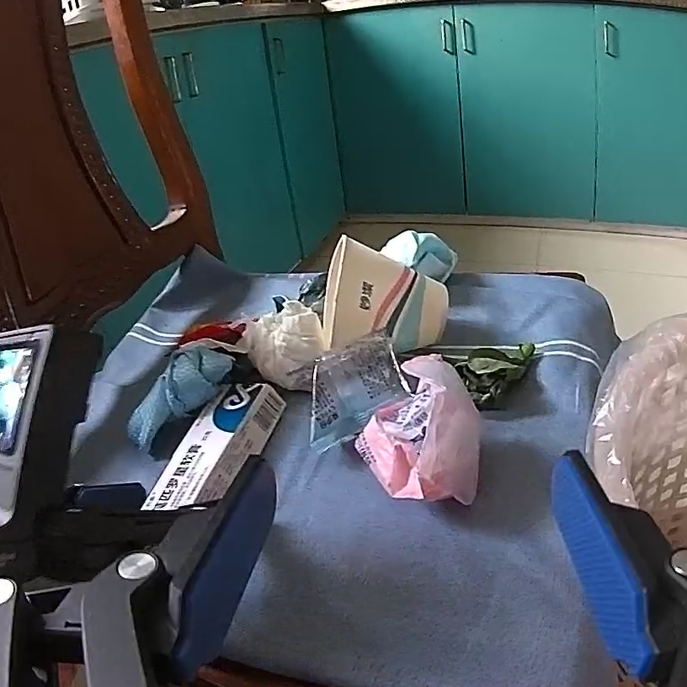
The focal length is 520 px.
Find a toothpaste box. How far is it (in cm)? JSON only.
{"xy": [233, 428], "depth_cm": 31.6}
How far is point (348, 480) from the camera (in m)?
0.299
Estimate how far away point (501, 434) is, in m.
0.315
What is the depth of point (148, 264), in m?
0.446
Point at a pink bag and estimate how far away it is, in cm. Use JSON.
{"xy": [420, 446], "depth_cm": 25.2}
